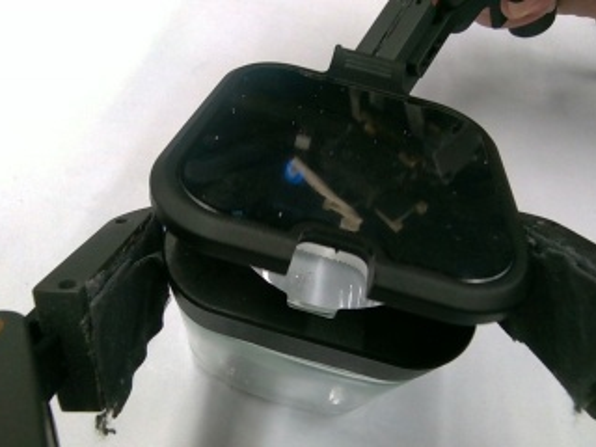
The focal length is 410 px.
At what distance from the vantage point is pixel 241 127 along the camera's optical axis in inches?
3.35

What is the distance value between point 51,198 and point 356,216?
16.8 centimetres

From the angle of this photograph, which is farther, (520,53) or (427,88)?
(520,53)

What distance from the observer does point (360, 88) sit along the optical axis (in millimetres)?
101

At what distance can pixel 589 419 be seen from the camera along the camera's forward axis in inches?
6.47

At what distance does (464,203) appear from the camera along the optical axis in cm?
8.0

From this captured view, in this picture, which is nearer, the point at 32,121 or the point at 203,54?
the point at 32,121

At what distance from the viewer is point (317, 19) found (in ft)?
0.961

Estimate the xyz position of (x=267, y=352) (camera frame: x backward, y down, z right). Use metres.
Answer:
(-0.089, 0.029, -0.007)

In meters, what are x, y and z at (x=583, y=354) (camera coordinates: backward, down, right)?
(-0.073, 0.023, 0.051)

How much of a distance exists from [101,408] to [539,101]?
0.305 m

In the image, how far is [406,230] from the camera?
0.074m

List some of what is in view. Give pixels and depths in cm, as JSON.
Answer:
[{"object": "lid", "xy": [338, 176], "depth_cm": 8.1}]

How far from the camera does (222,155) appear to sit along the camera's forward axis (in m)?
0.079

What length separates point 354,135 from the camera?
8.9 cm

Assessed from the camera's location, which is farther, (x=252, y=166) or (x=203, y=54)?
(x=203, y=54)

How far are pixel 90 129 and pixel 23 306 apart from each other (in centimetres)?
9.9

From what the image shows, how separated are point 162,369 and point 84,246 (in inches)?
3.59
